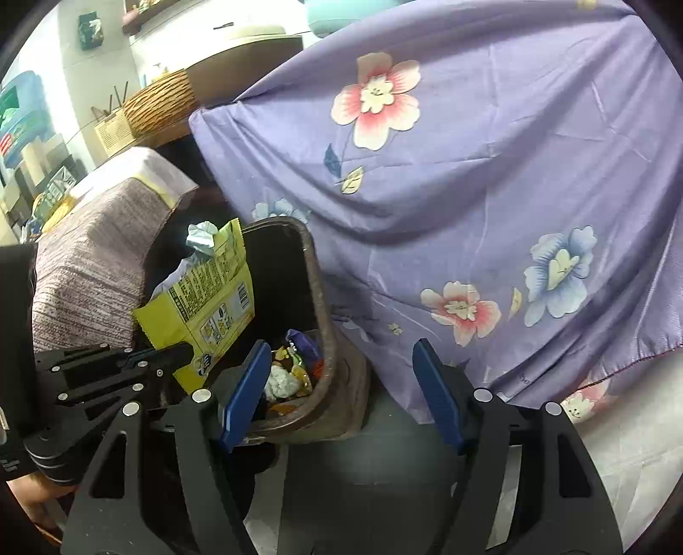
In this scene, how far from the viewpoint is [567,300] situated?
0.20m

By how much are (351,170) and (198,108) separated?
17.66 inches

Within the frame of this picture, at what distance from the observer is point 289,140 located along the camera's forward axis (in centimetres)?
41.1

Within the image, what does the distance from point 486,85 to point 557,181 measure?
13.2cm

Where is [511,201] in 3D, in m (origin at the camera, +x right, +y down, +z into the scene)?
(0.206, -0.091, 0.263)

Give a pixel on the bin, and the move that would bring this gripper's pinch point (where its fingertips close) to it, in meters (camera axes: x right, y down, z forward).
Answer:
(320, 299), offset (-0.023, -0.013, 0.140)

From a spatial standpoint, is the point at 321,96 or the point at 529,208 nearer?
the point at 529,208

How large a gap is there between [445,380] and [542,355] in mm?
284

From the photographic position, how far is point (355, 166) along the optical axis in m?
0.36

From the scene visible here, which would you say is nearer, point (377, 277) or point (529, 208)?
point (529, 208)

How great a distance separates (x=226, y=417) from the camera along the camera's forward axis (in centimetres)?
6.5

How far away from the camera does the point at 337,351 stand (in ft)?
0.76

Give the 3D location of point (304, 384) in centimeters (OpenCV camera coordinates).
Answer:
(-6.7, 19.3, 43.6)

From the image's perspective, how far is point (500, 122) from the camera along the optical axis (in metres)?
0.21

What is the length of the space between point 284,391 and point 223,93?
0.60 m

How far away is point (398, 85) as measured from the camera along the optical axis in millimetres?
279

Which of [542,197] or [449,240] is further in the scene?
[449,240]

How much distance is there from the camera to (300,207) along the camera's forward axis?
1.731ft

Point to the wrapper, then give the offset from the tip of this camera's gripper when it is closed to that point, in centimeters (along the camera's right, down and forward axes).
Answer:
(209, 307), offset (-10.8, -1.1, 6.4)
